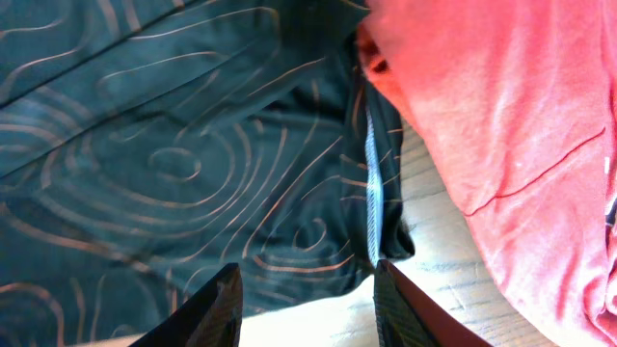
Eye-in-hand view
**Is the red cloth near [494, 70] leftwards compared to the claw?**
No

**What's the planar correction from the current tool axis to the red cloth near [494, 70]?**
Right by 0.09m / up by 0.05m

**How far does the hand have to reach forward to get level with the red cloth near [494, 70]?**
~0.09m

